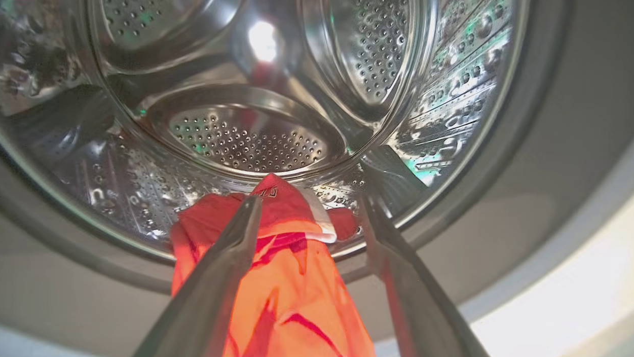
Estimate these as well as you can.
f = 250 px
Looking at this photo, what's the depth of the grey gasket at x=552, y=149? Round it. Roughly 11 cm
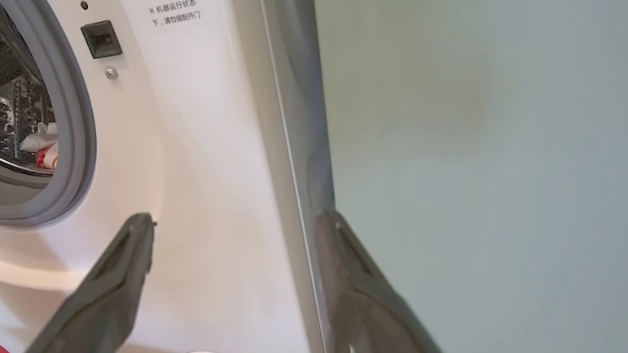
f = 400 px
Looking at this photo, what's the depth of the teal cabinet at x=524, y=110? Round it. Roughly 23 cm
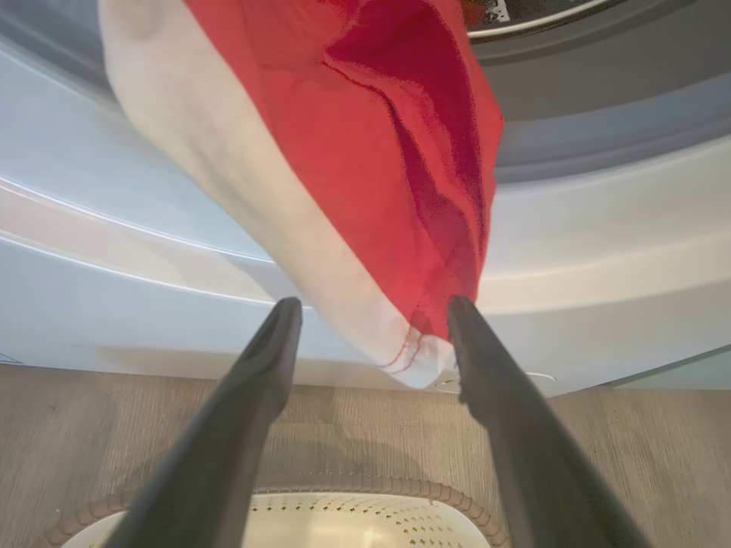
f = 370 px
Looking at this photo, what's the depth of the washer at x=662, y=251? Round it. Roughly 17 cm
